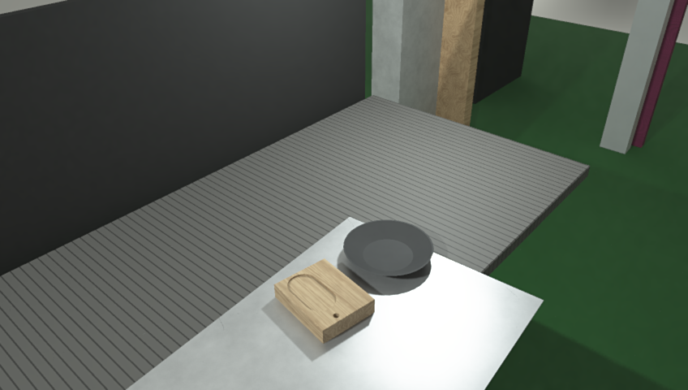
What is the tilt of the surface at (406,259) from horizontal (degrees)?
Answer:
0
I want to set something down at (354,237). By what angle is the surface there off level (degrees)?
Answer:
34
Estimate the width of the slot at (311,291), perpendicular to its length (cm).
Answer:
5.1
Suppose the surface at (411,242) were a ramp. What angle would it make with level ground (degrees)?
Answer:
28
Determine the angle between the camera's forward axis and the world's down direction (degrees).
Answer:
57
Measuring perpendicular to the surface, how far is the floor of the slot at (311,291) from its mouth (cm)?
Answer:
0.4
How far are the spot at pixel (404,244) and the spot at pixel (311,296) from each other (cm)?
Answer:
22.3
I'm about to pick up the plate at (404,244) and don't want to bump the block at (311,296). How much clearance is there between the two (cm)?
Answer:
3.0
